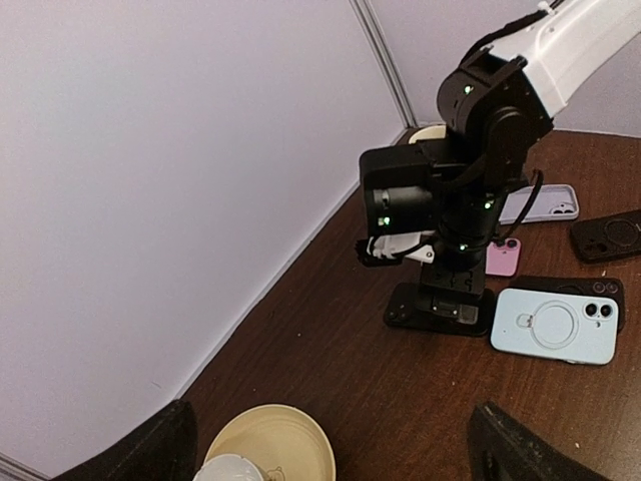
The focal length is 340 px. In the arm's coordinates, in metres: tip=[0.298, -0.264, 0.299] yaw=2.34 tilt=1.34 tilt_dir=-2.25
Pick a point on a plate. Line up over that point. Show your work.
Plate: at (285, 446)
Going straight down, the gripper lands: below the picture
Offset right in the picture ≈ -0.195 m
Offset up in the picture ≈ 0.094 m
Picture right, in the arm's axes = (cos(yaw), sin(yaw)) = (cos(2.34), sin(2.34)) = (-0.696, 0.718)
Picture up, in the arm's axes = (-sin(yaw), cos(yaw)) = (-0.718, -0.696)
Move = offset right × picture right + offset up × picture up = -0.195 × (-0.696, 0.718) + 0.094 × (-0.718, -0.696) = (0.068, -0.205) m
New position = tip + move = (0.298, -0.264) + (0.068, -0.205) = (0.366, -0.469) m
Length of the move = √(0.068² + (-0.205)²) = 0.216 m
Lined up before the move (within 0.02 m)? 0.216 ≥ 0.02, so no
